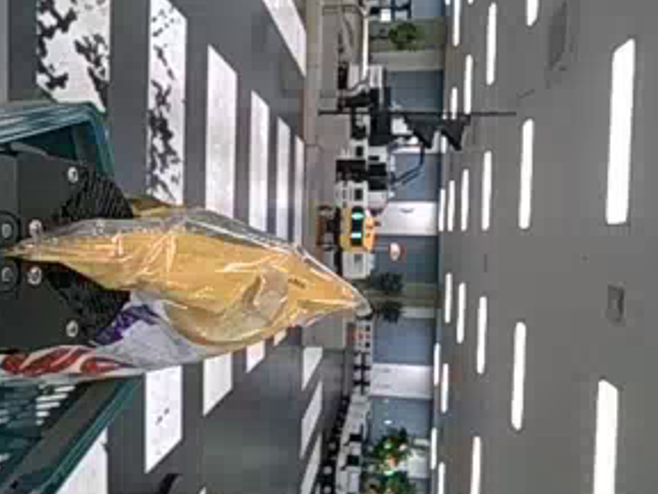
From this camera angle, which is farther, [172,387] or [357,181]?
[357,181]

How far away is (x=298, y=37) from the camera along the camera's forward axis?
5578 mm

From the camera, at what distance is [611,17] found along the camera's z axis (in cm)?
392.2

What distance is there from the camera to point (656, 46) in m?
3.25

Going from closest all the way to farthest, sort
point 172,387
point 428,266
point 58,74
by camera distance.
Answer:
point 58,74 → point 172,387 → point 428,266

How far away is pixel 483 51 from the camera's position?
337.13 inches

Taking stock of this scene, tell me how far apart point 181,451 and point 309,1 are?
5306mm

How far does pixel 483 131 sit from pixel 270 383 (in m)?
5.97

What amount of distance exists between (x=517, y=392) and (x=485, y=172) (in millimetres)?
3673

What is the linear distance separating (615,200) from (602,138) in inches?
23.84

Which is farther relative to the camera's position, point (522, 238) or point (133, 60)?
point (522, 238)

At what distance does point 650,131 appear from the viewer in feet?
10.85

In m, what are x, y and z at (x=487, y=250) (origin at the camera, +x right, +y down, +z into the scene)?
(2.483, 0.058, 8.051)

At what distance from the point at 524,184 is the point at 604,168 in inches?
82.54

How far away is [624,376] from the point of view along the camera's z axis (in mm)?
3492

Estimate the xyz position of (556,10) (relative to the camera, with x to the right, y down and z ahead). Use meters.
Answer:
(2.247, -2.356, 5.118)

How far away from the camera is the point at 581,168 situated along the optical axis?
4404mm

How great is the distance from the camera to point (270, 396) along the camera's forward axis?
4683mm

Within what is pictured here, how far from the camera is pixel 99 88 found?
1803 mm

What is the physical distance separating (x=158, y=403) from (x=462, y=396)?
8.14 m

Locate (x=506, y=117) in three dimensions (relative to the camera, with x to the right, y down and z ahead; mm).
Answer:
(2417, -1778, 7043)

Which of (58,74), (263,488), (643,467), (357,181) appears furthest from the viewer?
(357,181)

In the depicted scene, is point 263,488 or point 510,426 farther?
point 510,426
